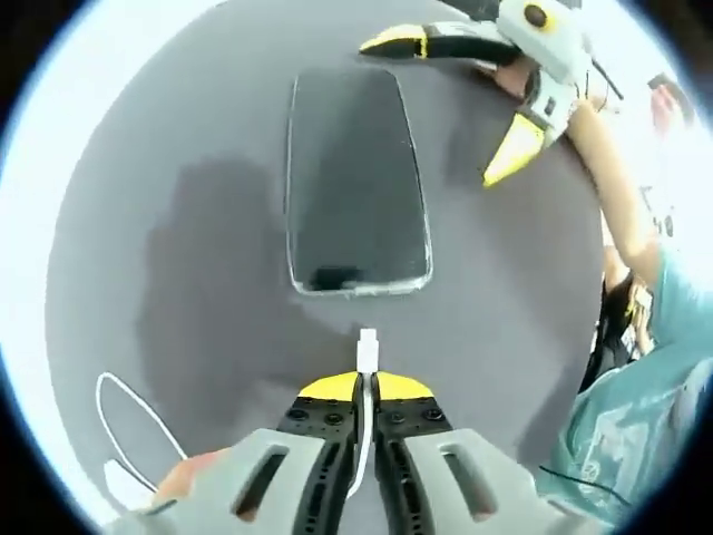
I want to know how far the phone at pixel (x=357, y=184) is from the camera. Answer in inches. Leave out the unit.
5.0

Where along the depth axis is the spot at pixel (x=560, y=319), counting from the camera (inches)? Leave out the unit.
5.8

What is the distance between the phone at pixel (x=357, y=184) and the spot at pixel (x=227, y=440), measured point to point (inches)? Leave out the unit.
7.3

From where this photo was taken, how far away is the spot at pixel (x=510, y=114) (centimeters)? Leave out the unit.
15.8

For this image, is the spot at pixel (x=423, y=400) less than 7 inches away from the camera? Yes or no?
yes

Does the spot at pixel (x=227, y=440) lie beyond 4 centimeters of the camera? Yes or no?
yes

